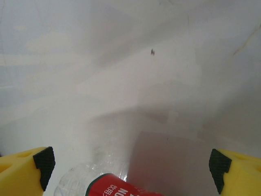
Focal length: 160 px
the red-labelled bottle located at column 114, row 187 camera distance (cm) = 10.4
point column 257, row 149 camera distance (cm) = 9.8
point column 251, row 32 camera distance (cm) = 8.8
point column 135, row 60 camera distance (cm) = 12.2
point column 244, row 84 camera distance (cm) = 9.4
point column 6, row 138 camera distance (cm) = 24.6
